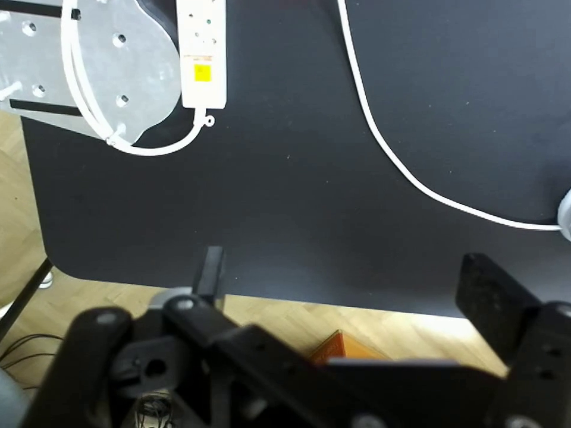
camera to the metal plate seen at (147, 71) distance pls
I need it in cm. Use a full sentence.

The distance from the camera to the metal plate seen at (147, 71) is 50.6 cm.

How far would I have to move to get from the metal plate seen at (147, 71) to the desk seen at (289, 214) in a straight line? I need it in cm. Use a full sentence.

A string stretched from the metal plate seen at (147, 71) to the desk seen at (289, 214) would measure 27.0 cm.

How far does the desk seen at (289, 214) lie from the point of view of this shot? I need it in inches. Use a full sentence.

In camera coordinates, the desk seen at (289, 214) has a depth of 25.0 in.

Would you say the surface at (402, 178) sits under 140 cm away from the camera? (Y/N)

Y

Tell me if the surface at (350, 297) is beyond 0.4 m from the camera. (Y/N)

Y

